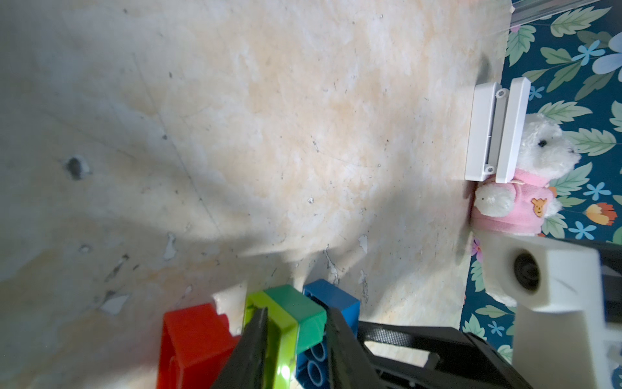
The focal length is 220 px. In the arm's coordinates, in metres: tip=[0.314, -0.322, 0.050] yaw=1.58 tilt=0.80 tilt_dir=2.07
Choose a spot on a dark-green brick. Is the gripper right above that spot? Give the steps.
Dark-green brick: pixel (303, 303)
Spot straight below the gripper: (288, 310)
Error right in the picture ≈ 0.013 m
Error up in the picture ≈ -0.004 m
Picture right, in the arm's axes = (cos(yaw), sin(yaw)) = (cos(1.58), sin(1.58)) = (-0.009, 1.000)
Picture up, in the arm's axes = (-sin(yaw), cos(yaw)) = (-1.000, -0.009)
Move = error right × picture right + error up × picture up = 0.013 × (-0.009, 1.000) + (-0.004) × (-1.000, -0.009) = (0.004, 0.013) m
Target = tip + move = (0.314, -0.322) + (0.004, 0.013) = (0.318, -0.309) m
Length of the move = √(0.004² + 0.013²) = 0.014 m
Lined up (within 0.02 m)? 0.014 < 0.02, so yes
